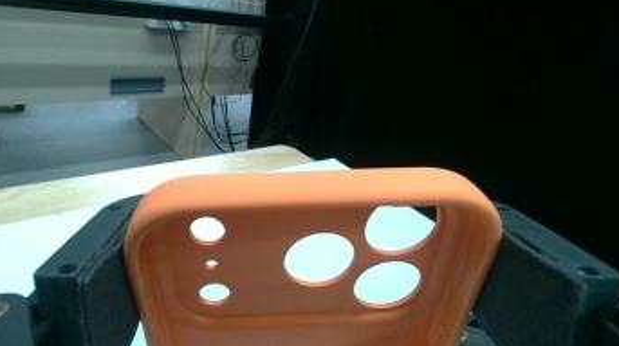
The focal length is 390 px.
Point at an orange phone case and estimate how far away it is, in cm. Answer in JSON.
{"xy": [275, 343], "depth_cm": 9.2}
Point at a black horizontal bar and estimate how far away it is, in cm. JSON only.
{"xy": [58, 0], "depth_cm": 90.1}
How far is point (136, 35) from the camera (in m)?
1.39
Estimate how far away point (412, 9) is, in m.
1.30
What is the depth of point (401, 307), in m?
0.09
